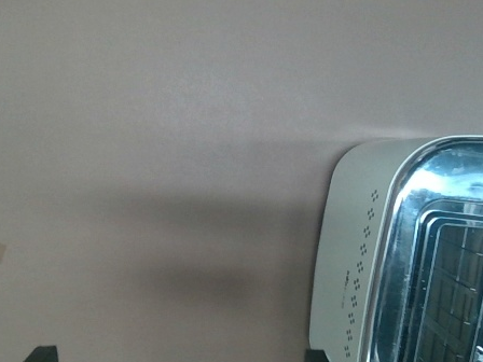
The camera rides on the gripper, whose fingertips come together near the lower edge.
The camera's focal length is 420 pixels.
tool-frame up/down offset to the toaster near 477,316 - 0.024 metres down
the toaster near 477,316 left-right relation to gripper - right
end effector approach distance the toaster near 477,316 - 0.105 metres
